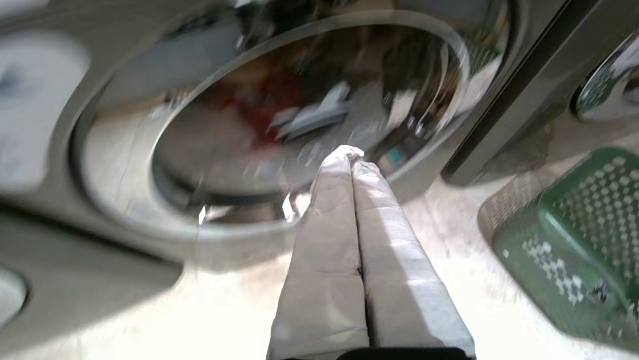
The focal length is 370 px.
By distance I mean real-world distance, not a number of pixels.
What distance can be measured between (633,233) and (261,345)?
3.014 ft

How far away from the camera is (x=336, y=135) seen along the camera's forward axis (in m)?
0.458

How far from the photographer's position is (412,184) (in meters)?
0.834

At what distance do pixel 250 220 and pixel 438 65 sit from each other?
0.336m

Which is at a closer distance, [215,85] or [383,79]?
[215,85]

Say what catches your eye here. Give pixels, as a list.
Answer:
- glass [293, 109]

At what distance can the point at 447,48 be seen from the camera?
36.4 centimetres

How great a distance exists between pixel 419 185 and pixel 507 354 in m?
0.473

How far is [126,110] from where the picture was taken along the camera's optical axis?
0.244 meters

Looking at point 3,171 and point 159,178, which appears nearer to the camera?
point 3,171

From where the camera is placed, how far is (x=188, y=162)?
0.356 metres

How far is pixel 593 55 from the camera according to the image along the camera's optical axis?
0.511 meters

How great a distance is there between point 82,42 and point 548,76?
598 mm

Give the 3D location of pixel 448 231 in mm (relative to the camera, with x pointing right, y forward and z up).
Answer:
(351, 1011, -142)

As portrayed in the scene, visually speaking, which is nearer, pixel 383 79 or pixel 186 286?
pixel 383 79

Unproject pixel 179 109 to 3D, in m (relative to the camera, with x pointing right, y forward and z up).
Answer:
(-0.104, 0.272, 0.052)

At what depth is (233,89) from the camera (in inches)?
11.26

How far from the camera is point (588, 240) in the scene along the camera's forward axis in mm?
952
